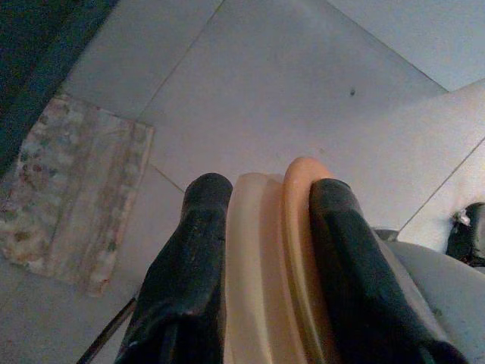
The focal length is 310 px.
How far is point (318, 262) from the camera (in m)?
0.072
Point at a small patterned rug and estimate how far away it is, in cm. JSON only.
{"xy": [69, 183], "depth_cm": 71.3}
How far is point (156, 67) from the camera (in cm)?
67.9
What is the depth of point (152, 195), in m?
0.700
